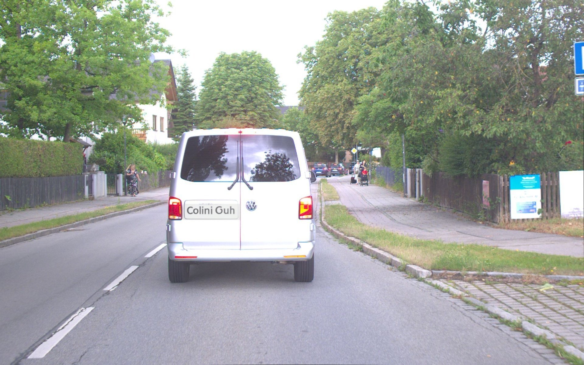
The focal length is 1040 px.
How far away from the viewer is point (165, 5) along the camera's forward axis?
43024 millimetres

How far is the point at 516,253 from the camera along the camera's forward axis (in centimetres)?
1561

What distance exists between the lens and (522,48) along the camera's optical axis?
20.8 metres

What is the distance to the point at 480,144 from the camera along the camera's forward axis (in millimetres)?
24264

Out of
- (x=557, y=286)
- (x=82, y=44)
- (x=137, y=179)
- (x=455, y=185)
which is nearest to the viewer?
(x=557, y=286)

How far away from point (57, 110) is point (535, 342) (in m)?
32.5

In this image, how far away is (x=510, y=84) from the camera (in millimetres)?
21925

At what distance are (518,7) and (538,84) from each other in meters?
2.35

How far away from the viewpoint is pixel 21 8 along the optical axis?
4266cm

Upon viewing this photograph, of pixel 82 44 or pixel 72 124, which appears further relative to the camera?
pixel 82 44

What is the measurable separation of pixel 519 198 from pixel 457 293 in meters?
9.00

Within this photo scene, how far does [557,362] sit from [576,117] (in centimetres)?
1246

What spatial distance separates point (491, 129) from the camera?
20587mm

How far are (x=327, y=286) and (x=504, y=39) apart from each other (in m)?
10.0

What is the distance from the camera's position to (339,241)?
20548 millimetres

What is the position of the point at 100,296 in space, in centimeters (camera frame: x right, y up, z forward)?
(-226, -139, 1244)

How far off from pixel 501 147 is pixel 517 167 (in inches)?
56.1

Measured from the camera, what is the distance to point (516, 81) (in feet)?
73.0

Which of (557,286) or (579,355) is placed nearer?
(579,355)

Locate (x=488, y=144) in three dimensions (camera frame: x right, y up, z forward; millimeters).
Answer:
(4426, 771, 23277)

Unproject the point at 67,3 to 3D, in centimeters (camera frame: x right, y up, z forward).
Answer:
(-865, 676, 4048)

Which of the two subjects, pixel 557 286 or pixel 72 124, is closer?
pixel 557 286

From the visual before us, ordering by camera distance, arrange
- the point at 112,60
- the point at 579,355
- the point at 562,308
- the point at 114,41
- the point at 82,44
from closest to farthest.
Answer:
the point at 579,355 → the point at 562,308 → the point at 112,60 → the point at 114,41 → the point at 82,44
